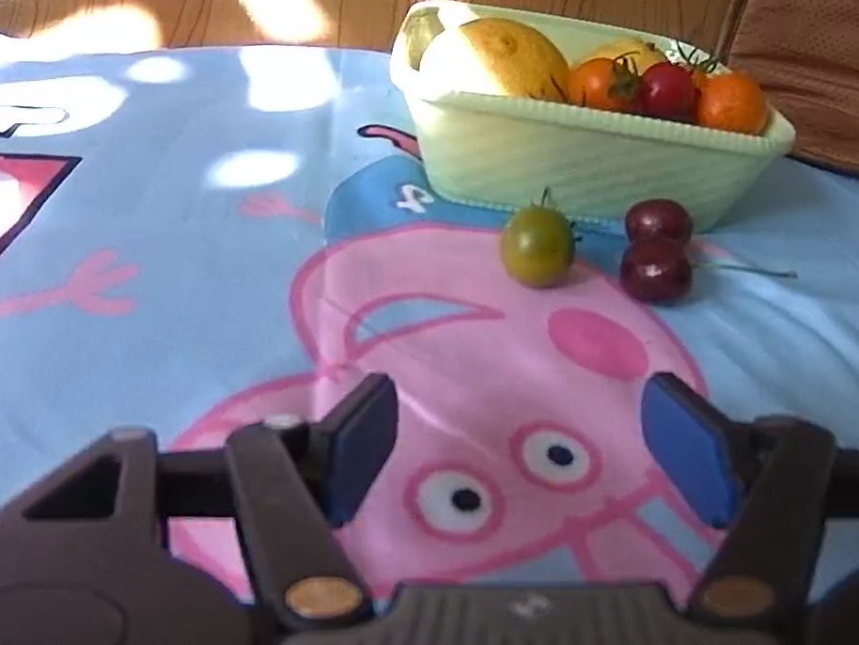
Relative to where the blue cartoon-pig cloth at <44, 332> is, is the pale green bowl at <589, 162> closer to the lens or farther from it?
Farther
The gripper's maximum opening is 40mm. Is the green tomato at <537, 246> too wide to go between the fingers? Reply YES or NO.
NO
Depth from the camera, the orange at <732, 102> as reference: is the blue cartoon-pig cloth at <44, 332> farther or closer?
Closer
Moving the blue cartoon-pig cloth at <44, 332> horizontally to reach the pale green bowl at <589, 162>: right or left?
Right
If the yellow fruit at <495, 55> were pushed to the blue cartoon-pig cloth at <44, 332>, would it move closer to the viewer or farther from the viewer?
Closer
